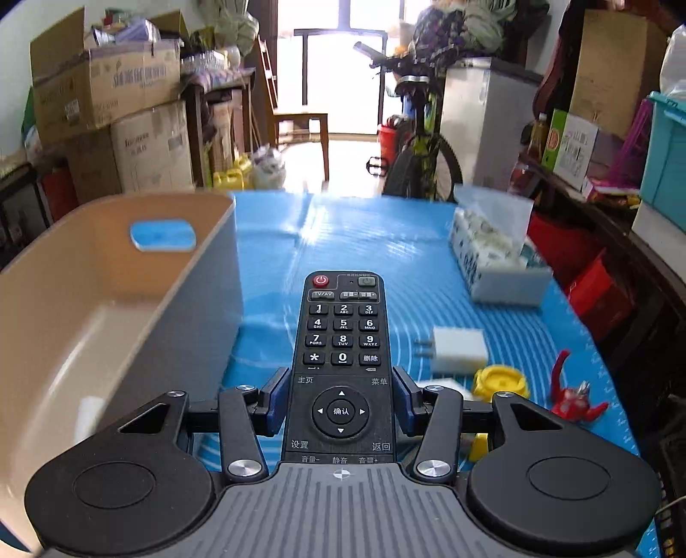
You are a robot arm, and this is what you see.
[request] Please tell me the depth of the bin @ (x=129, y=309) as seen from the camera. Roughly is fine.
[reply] The depth is 30 centimetres.
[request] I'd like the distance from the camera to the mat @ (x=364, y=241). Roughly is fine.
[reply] That's 42 centimetres.
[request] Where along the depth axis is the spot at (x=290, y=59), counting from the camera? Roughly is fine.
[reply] Depth: 226 centimetres.
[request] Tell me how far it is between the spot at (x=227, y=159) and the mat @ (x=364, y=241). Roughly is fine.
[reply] My estimate is 136 centimetres.
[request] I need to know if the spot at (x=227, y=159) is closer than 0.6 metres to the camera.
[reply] No
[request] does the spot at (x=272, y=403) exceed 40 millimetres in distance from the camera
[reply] Yes
